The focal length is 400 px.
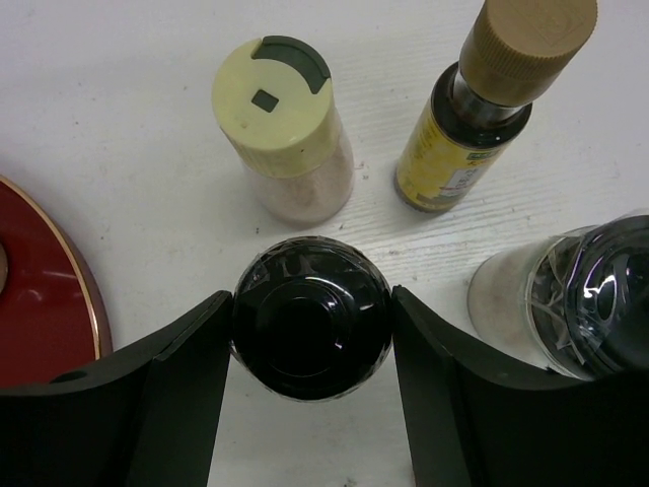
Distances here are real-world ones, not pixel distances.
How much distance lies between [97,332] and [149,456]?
0.584 feet

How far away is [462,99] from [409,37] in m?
0.160

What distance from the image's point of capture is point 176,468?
0.285 ft

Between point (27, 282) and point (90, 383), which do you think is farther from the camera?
point (27, 282)

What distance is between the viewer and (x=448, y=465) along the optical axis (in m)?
0.076

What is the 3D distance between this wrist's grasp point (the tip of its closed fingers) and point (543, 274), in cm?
8.7

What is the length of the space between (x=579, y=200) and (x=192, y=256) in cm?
24.4

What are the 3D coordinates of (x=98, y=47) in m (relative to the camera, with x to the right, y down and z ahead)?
(-0.160, -0.141, 0.278)

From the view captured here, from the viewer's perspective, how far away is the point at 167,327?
106 millimetres

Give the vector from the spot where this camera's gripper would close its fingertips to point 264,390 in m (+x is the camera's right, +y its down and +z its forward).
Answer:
(-0.032, 0.067, 0.091)

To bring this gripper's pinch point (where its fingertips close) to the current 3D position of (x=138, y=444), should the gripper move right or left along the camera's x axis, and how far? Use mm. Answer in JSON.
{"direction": "left", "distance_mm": 28}

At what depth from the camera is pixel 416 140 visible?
181 mm

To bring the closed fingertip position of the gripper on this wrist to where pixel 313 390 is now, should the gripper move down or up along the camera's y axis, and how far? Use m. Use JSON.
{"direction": "down", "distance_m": 0.026}

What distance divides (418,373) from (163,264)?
20.1 centimetres

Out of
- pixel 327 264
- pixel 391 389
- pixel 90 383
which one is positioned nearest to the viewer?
pixel 90 383

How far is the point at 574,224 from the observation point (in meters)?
0.241

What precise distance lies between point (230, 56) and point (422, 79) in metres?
0.151

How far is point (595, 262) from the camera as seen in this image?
132 millimetres

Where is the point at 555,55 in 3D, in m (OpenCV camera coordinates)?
(0.058, -0.048, 0.099)

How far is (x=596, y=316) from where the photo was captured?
130 millimetres

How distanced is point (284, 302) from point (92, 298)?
0.163 meters

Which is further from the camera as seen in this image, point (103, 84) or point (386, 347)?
point (103, 84)

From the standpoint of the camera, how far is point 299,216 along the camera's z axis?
236mm

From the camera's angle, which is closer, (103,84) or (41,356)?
(41,356)

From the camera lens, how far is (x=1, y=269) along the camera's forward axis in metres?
0.249

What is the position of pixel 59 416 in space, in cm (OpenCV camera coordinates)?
(-3.4, 2.2, 5.0)

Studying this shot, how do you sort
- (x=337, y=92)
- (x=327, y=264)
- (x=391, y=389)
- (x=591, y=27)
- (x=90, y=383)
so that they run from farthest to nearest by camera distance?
(x=337, y=92), (x=391, y=389), (x=327, y=264), (x=591, y=27), (x=90, y=383)
